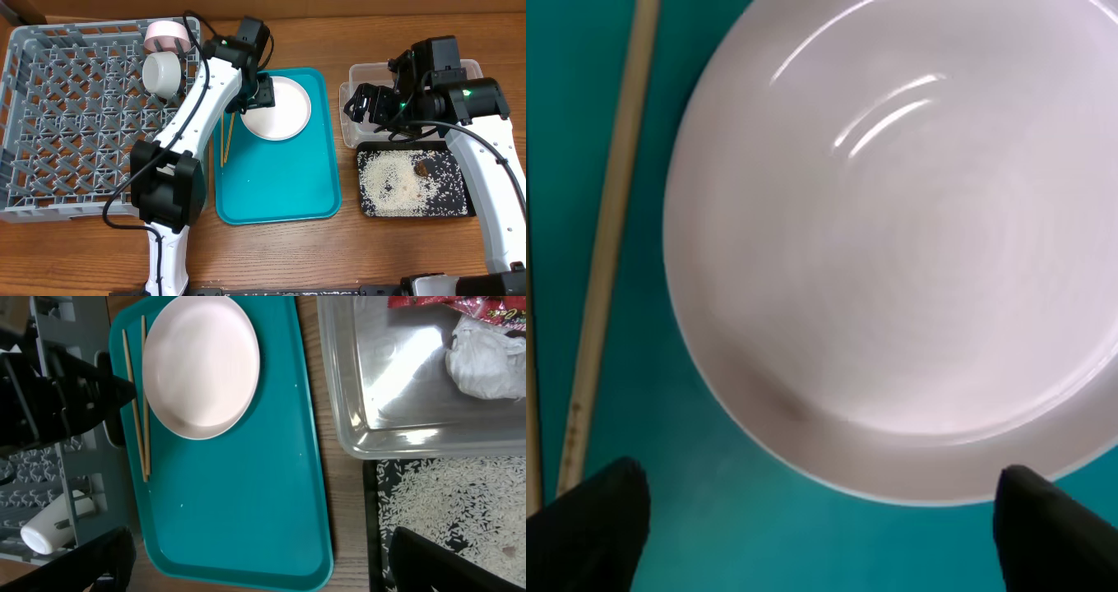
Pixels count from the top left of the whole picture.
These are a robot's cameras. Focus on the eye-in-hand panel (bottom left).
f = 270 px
Question: How much does the wrist need to advance for the fingertips to be even with the crumpled white tissue located at (x=485, y=358) (cm)? Round it. Tell me briefly.
Answer: 14 centimeters.

Question: Relative to my gripper, is the crumpled white tissue located at (x=485, y=358) on the left or the right? Tell me briefly.
Answer: Right.

Question: The crumpled white tissue located at (x=485, y=358): does the gripper go up or down in its camera picture to point straight at it? Tell me briefly.
Answer: Up, as the camera sees it.

